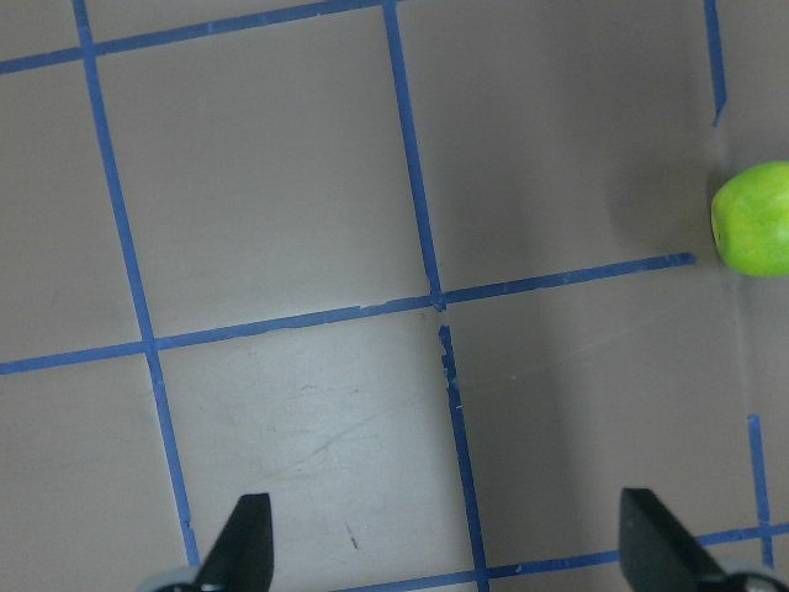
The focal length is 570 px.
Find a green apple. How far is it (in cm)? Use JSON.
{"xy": [752, 204], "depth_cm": 40.0}
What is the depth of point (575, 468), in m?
0.475
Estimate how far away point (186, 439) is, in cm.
47.8
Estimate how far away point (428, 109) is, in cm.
44.7
